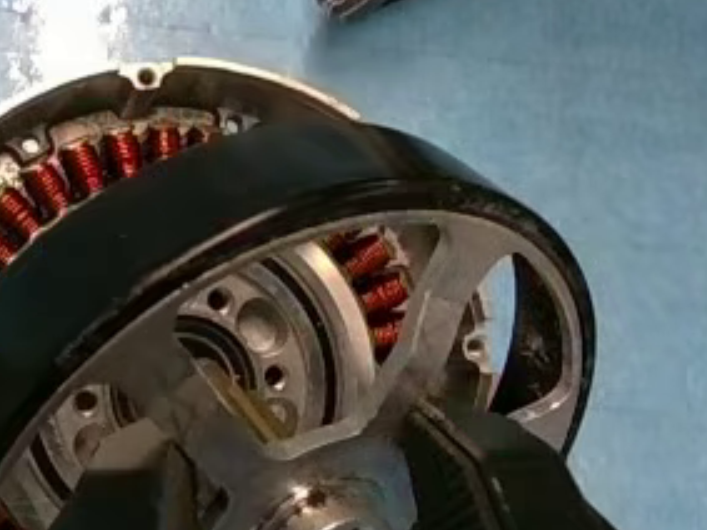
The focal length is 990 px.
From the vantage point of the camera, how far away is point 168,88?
0.151 metres

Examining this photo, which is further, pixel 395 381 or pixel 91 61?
pixel 91 61

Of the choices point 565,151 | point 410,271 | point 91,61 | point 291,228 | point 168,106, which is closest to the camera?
point 291,228

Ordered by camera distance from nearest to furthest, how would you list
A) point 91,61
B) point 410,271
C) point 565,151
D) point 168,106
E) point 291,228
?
point 291,228
point 410,271
point 168,106
point 91,61
point 565,151

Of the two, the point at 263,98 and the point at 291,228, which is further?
the point at 263,98

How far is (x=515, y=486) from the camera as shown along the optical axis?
0.081 m

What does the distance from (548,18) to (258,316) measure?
133mm

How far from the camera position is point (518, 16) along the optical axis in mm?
213

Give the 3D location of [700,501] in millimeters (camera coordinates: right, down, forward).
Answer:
(70, 48, 209)

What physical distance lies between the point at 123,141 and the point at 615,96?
0.375 feet

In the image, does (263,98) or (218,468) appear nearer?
(218,468)

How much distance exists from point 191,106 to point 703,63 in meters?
0.125

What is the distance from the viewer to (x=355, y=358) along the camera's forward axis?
106 mm

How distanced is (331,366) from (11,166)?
0.067 m

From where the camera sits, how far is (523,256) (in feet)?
0.342

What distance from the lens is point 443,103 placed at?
0.205m

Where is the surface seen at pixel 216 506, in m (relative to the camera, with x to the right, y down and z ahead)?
(-0.014, 0.024, 0.097)

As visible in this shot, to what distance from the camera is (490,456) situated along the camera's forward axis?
0.086 meters

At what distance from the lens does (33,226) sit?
0.458 ft

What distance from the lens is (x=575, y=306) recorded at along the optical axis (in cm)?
11.3

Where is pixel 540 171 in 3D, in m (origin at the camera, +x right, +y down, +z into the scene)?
(0.038, -0.019, 0.209)
